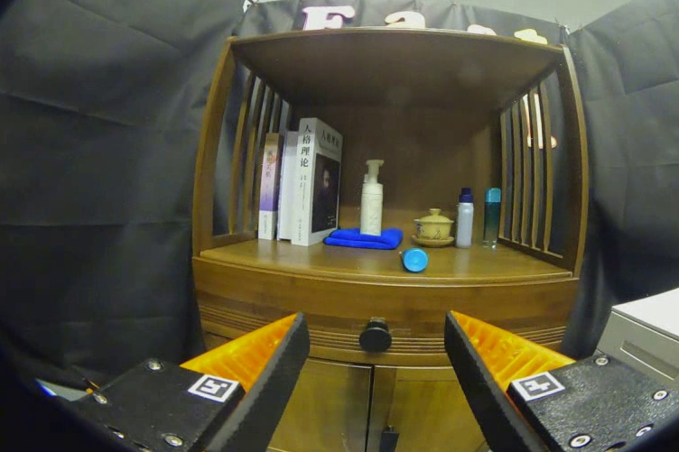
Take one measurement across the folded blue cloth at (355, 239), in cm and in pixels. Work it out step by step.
True size ~ 14.6 cm
Edges: (325, 239), (402, 239)
Size in pixels = 402 - 325 = 77 px
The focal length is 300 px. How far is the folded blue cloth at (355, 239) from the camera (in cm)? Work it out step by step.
Distance = focal length * true size / size in pixels = 300 * 14.6 / 77 = 56.9 cm
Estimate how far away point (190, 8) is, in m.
0.81
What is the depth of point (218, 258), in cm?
35.8
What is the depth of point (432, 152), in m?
0.70
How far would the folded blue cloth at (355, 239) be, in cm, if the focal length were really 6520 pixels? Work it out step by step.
Distance = focal length * true size / size in pixels = 6520 * 14.6 / 77 = 1236.3 cm
